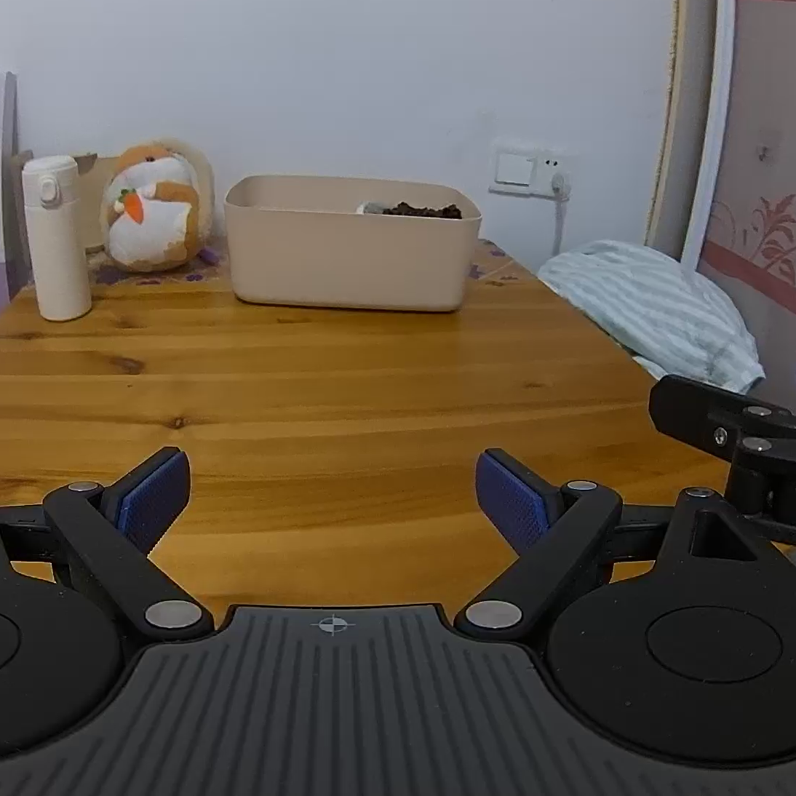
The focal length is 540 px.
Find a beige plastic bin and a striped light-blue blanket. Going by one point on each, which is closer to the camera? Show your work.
Beige plastic bin: pixel (351, 247), depth ≈ 58.5 cm
Striped light-blue blanket: pixel (656, 309), depth ≈ 66.9 cm
Compare the depths: 58.5 < 66.9
Closer to the camera: beige plastic bin
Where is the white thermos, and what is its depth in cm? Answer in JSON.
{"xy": [56, 240], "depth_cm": 53.2}
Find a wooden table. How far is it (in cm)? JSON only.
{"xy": [278, 389], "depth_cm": 47.9}
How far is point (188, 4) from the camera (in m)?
0.702
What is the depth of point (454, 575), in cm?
30.1
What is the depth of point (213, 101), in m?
0.779
